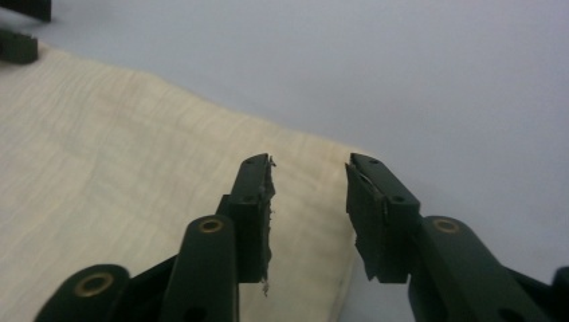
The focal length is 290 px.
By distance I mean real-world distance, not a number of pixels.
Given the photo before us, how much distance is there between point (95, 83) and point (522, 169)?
26.1 centimetres

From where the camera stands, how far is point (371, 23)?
0.201 metres

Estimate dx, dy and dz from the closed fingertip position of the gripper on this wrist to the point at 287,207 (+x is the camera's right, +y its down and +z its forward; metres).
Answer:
(-0.007, 0.016, 0.027)

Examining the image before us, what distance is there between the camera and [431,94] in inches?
6.42

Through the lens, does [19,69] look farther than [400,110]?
Yes

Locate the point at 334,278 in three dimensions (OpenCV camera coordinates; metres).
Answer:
(0.021, 0.049, 0.121)

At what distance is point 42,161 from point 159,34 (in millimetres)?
122

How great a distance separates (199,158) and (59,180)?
8.2 centimetres

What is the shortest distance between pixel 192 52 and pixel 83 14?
13.1 cm

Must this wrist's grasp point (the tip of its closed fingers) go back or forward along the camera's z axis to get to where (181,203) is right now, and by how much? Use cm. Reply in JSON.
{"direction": "forward", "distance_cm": 3.5}

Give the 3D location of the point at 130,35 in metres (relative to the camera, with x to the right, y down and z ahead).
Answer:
(-0.122, -0.100, 0.231)

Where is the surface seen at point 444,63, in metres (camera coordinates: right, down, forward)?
(0.096, -0.058, 0.173)

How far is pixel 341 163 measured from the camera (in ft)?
0.485

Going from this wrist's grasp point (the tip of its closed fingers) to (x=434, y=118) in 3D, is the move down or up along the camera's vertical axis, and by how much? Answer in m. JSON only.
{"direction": "up", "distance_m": 0.029}

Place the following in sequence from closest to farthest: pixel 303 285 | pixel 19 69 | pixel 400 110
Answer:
pixel 303 285 → pixel 400 110 → pixel 19 69

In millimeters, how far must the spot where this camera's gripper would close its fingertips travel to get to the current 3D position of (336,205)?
32

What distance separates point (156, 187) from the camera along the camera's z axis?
15.4 centimetres

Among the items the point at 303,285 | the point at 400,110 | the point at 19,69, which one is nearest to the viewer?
the point at 303,285

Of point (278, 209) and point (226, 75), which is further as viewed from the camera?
point (226, 75)

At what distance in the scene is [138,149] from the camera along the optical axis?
0.554ft

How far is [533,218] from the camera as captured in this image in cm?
12.3

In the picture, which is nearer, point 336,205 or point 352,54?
point 336,205

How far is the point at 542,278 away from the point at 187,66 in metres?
0.220

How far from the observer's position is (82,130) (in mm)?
183

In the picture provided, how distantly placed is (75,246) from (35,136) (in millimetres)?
93

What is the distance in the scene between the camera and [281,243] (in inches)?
5.14

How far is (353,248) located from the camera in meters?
0.125
